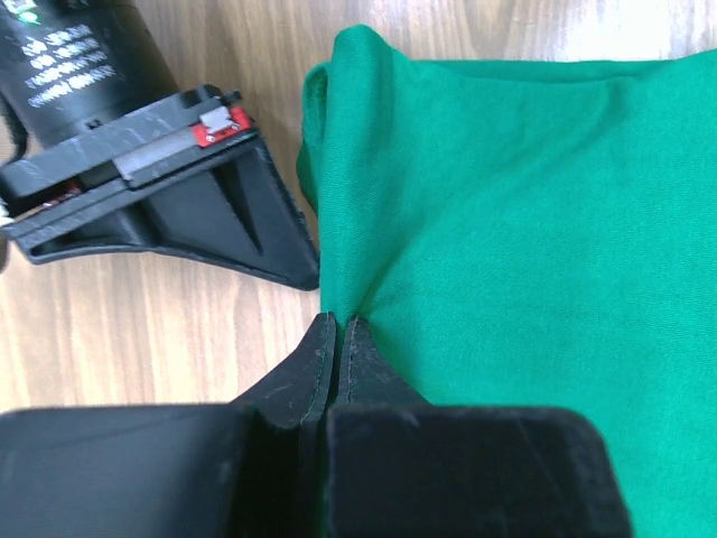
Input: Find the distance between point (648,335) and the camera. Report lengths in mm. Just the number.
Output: 176
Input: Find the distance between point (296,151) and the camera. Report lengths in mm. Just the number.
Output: 219
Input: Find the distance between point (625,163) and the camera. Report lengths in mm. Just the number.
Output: 170
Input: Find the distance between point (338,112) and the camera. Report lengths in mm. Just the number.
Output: 163
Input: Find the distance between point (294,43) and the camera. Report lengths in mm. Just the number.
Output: 212
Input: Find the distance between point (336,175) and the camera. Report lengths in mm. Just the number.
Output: 159
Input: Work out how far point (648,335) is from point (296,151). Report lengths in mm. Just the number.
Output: 177
